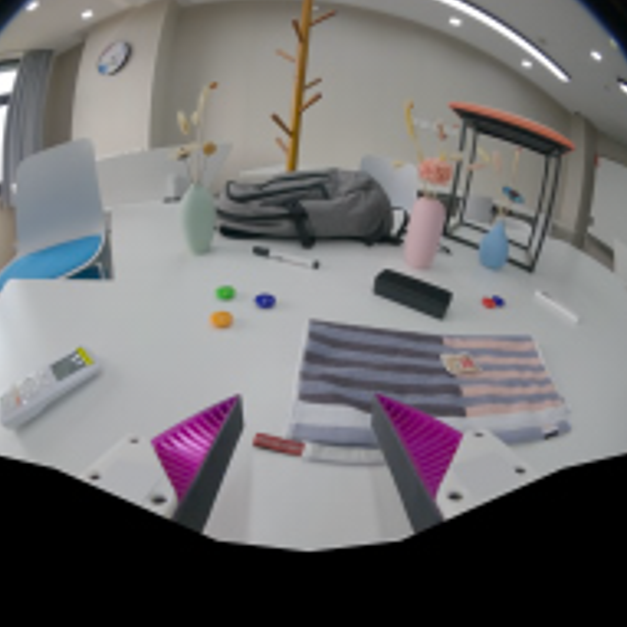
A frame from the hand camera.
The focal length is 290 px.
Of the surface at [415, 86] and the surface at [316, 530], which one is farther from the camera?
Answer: The surface at [415, 86].
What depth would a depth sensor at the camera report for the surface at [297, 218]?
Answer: Roughly 59.0 centimeters.
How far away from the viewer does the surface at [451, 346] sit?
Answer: Roughly 34.7 centimeters.
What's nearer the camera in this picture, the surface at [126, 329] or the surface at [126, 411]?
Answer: The surface at [126, 411].
